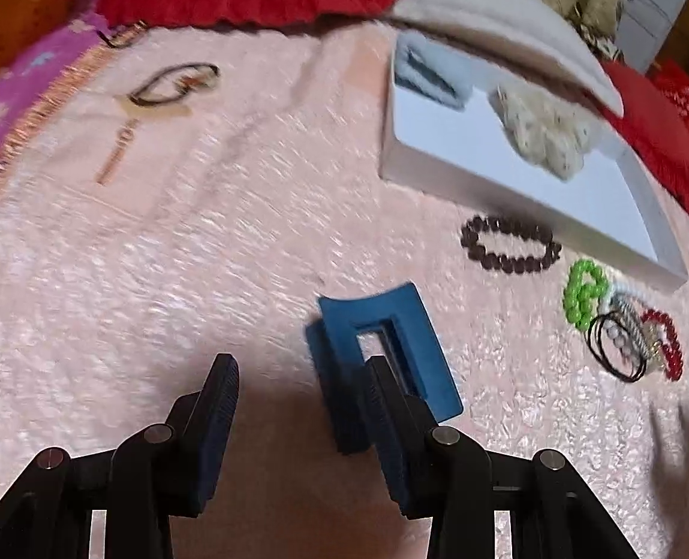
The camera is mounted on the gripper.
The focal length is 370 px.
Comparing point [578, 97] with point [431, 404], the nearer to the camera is point [431, 404].
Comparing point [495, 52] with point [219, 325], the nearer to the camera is point [219, 325].
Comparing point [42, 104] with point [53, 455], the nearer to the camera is point [53, 455].
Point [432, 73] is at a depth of 28 centimeters.
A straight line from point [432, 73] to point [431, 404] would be 27 centimeters long.
